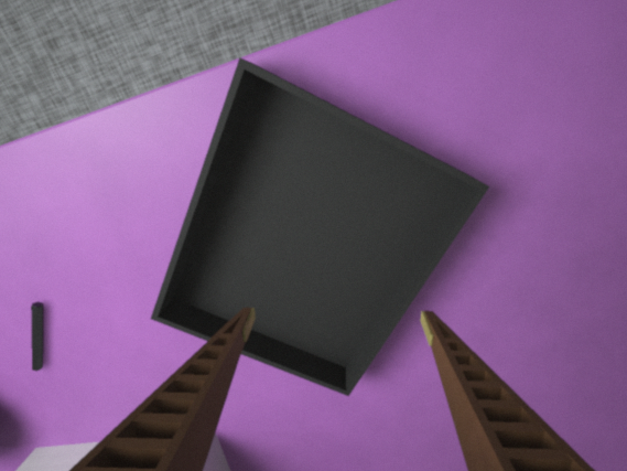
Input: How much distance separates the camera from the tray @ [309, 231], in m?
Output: About 0.278 metres.
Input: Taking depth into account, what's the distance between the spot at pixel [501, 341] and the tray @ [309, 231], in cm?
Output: About 21.1 centimetres.
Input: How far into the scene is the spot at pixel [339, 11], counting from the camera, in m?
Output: About 0.757 metres.
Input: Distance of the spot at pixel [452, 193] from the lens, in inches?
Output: About 10.1 inches.
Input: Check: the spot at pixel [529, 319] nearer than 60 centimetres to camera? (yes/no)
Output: Yes.
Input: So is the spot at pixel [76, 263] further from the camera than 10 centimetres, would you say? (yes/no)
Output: Yes.
